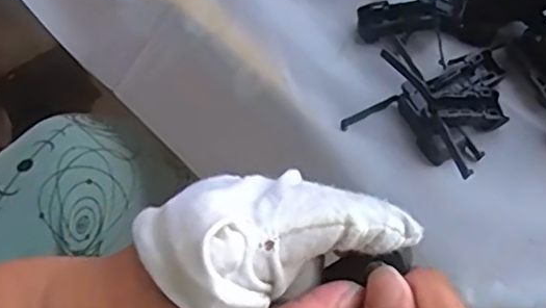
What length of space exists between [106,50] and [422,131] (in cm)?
22.0

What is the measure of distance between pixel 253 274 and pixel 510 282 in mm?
156

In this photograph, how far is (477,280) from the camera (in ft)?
1.04

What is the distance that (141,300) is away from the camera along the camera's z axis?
22.1cm

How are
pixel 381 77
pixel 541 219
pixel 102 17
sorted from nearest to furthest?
pixel 541 219 → pixel 381 77 → pixel 102 17

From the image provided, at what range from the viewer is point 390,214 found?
0.24 metres

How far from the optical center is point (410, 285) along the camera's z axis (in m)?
0.24

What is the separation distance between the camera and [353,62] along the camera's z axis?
0.39 metres

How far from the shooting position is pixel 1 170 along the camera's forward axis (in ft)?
1.41

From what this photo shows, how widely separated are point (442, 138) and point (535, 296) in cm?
9.1

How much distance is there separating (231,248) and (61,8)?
0.31 meters

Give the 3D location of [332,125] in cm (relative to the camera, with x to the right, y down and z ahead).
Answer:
(3.3, -1.6, 36.2)

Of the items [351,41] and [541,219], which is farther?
[351,41]

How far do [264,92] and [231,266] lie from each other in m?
0.19

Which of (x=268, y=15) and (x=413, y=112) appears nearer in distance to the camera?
(x=413, y=112)

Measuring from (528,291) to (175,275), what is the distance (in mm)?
186

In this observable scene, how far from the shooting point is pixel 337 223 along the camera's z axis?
227 mm

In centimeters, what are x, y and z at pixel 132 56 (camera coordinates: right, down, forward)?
(-8.8, -6.3, 43.9)

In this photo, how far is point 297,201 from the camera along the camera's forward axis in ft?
0.75

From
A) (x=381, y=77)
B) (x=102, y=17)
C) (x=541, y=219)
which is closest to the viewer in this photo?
(x=541, y=219)

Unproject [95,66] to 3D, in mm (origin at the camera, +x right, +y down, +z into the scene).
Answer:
(-115, -58, 454)

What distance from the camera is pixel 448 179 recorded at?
1.128 feet
